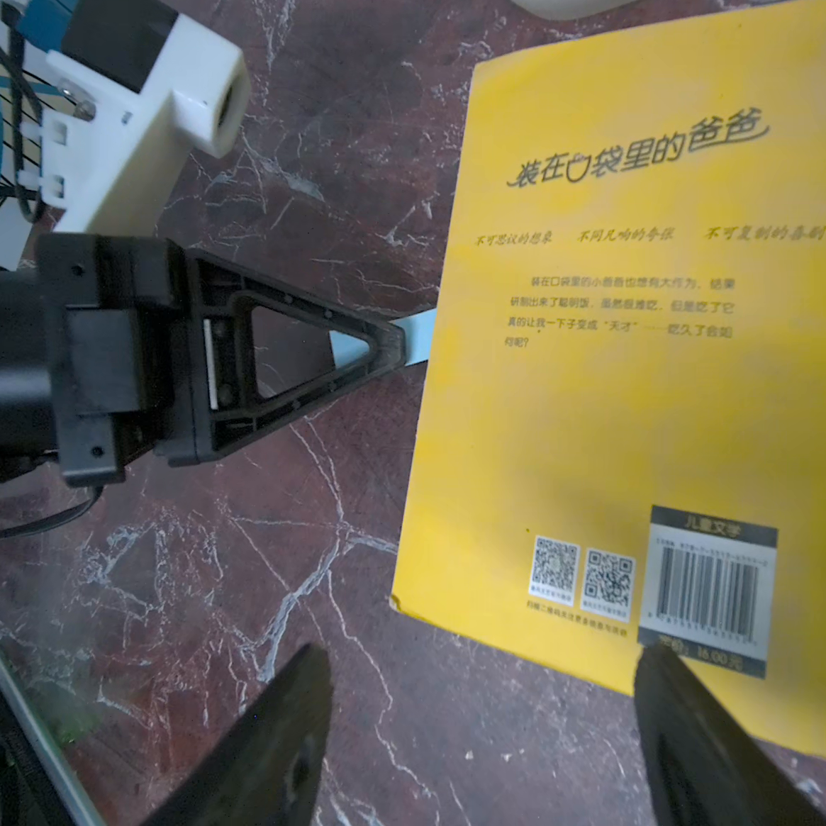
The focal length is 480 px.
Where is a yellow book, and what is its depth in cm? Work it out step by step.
Location: (659, 382)
Endpoints: (616, 689), (666, 23)
Span in pixels = sqrt((666 - 616)^2 + (689 - 23)^2) = 668 px
Physical span: about 20.9 cm
Distance = focal length * physical span / span in pixels = 480 * 20.9 / 668 = 15.0 cm
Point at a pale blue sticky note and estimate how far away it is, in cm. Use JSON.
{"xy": [422, 336], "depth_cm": 20.6}
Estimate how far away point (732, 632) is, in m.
0.136
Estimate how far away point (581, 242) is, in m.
0.170
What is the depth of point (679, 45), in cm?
16.6
